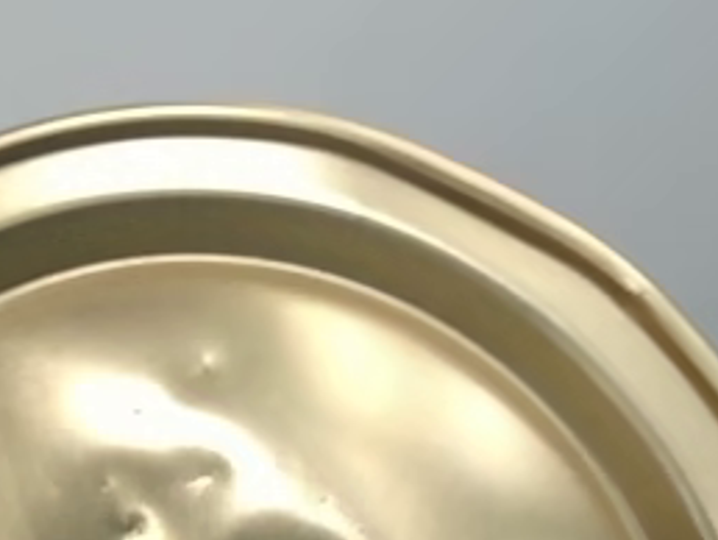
The z-distance from the camera to pixel (x=101, y=302) is 151 mm.
Pixel (x=666, y=187) is at a depth of 389 mm.
From the viewpoint of this photo, pixel (x=354, y=215) is 147 mm away.
